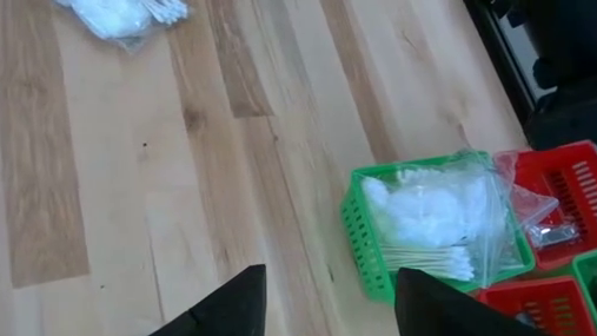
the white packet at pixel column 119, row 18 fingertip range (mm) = 329
